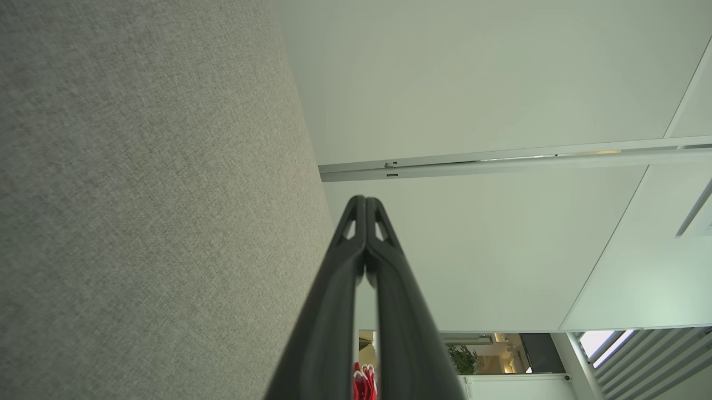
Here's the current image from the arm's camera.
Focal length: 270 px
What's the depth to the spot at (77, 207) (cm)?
Around 11.0 cm.
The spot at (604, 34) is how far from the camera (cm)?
Approximately 46.6 cm.
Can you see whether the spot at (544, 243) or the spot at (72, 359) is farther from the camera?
The farther one is the spot at (544, 243).
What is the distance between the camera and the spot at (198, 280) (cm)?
17.4 cm or so.
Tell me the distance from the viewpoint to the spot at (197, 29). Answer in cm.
About 17.9 cm.
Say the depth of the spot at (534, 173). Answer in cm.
It's about 68.4 cm away.
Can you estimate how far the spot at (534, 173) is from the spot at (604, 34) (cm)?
About 32.3 cm apart.
